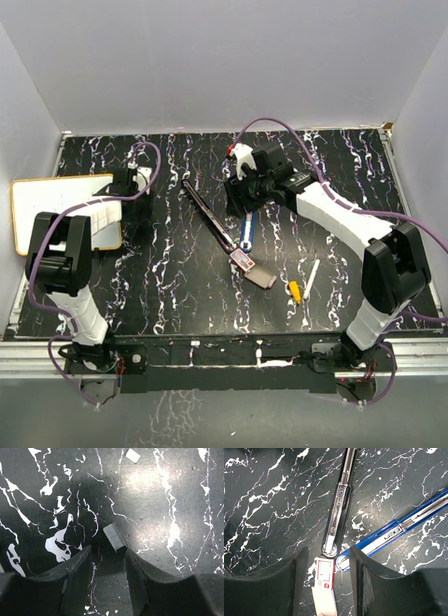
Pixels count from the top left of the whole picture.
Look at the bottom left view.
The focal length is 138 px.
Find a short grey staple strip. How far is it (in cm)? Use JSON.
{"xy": [115, 537], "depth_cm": 14.7}
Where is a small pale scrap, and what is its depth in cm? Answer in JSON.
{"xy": [133, 455], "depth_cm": 12.5}
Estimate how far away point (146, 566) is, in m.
0.091
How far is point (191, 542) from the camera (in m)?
0.150
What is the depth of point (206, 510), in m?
0.140
